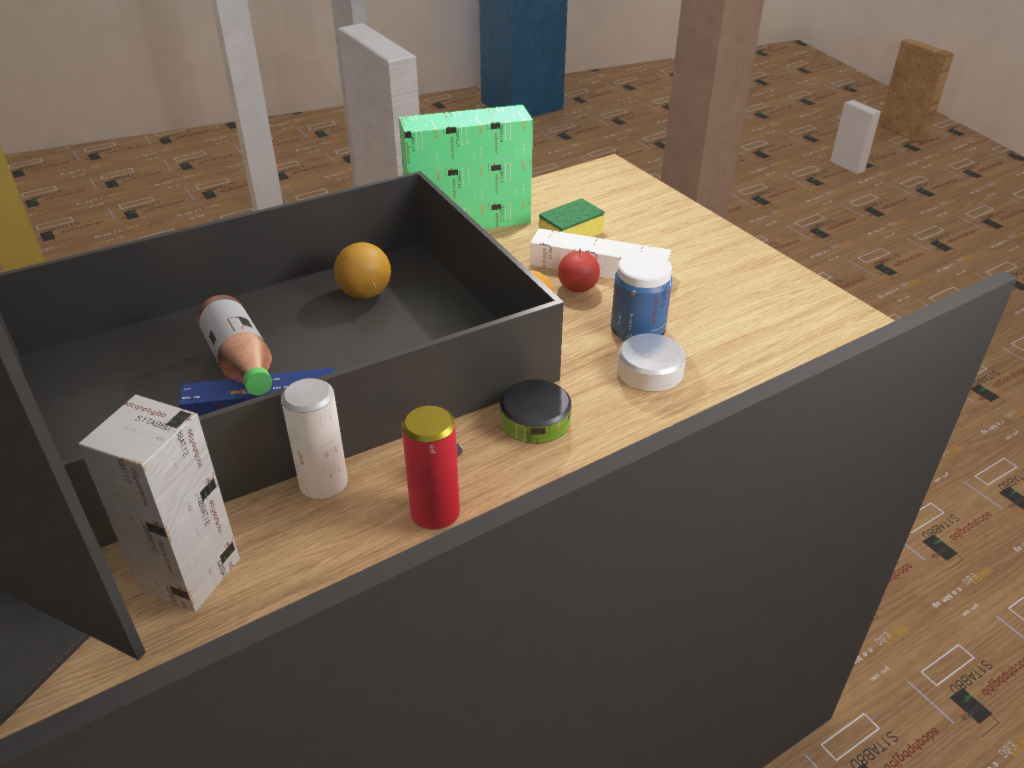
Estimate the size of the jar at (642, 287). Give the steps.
True span ≈ 10.8 cm
Edges: (638, 334), (646, 252)
Span in the image = √((646 - 638)² + (334 - 252)²) = 82 px
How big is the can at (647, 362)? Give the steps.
True span ≈ 8.3 cm
Edges: (617, 360), (684, 365)
Span in the image = √((684 - 617)² + (365 - 360)²) = 67 px
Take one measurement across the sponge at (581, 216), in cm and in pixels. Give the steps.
True span ≈ 9.3 cm
Edges: (545, 211), (603, 220)
Span in the image = √((603 - 545)² + (220 - 211)²) = 59 px
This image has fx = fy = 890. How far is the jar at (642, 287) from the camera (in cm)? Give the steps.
Distance from the camera = focal length × true span / span in the image = 890 × 10.8 / 82 = 117.2 cm
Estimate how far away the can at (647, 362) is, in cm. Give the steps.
Distance from the camera = focal length × true span / span in the image = 890 × 8.3 / 67 = 110.3 cm
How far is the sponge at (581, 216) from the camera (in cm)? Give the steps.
Distance from the camera = focal length × true span / span in the image = 890 × 9.3 / 59 = 140.3 cm
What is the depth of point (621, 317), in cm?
118.0
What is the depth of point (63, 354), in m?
1.175
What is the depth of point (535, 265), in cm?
135.1
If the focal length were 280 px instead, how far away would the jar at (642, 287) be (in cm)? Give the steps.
Distance from the camera = focal length × true span / span in the image = 280 × 10.8 / 82 = 36.9 cm
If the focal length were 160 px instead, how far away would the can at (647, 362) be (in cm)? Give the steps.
Distance from the camera = focal length × true span / span in the image = 160 × 8.3 / 67 = 19.8 cm
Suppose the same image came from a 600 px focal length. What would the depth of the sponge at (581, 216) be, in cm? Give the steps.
Distance from the camera = focal length × true span / span in the image = 600 × 9.3 / 59 = 94.6 cm
